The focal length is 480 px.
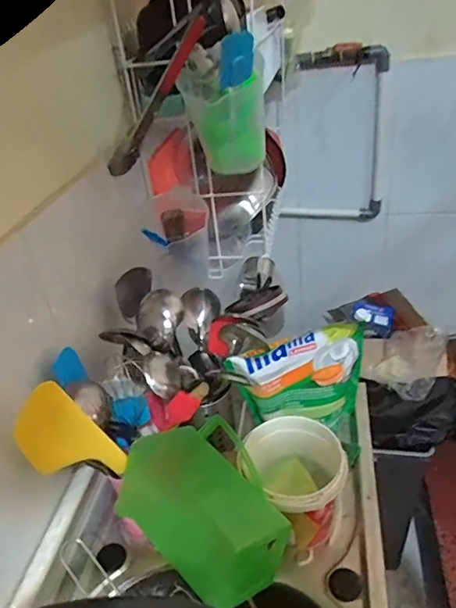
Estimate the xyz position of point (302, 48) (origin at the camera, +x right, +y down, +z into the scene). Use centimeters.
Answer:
(16.8, -57.7, 109.2)

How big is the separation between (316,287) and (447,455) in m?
0.584

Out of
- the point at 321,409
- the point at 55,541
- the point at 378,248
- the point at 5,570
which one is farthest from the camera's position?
the point at 378,248

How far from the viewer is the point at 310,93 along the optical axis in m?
1.157

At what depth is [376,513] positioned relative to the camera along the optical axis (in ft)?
2.094

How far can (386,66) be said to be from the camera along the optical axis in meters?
1.072

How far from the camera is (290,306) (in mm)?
1533

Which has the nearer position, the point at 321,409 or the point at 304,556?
the point at 304,556

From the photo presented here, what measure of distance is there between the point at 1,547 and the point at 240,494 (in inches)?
10.02

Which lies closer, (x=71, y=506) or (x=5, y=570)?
(x=5, y=570)

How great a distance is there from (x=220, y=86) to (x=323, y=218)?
2.459 feet

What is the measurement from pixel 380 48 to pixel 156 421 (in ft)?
3.049

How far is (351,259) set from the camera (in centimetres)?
142.4

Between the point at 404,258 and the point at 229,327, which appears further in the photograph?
the point at 404,258

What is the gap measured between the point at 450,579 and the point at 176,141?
1.089 metres

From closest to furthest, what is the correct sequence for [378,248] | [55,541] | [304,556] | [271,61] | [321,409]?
1. [55,541]
2. [304,556]
3. [321,409]
4. [271,61]
5. [378,248]

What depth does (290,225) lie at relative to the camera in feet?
4.389

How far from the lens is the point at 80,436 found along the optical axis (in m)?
0.513

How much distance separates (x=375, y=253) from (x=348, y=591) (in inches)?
40.04

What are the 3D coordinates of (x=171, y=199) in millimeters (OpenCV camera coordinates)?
(-97, -179, 830)

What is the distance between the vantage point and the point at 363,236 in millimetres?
1368

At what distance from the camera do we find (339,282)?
4.823 feet

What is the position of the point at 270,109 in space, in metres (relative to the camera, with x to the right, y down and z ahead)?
(0.103, -0.471, 1.172)
